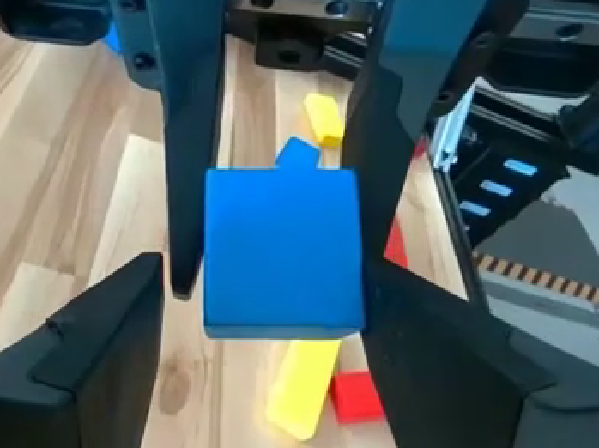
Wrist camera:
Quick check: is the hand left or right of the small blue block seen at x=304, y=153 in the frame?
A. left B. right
A. left
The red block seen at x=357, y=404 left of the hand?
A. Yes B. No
B. No
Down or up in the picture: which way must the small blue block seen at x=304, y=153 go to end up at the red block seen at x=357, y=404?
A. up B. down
B. down
